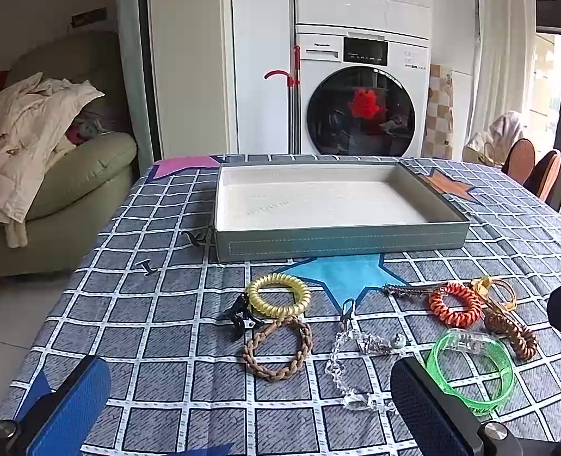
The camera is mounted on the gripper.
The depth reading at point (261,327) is 26 centimetres.
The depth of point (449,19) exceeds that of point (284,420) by 111 centimetres.
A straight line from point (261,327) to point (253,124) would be 135 centimetres long.
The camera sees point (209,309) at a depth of 27 centimetres.
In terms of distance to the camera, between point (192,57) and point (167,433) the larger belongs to point (192,57).
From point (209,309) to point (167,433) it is 12 centimetres.
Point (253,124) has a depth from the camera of 149 centimetres.
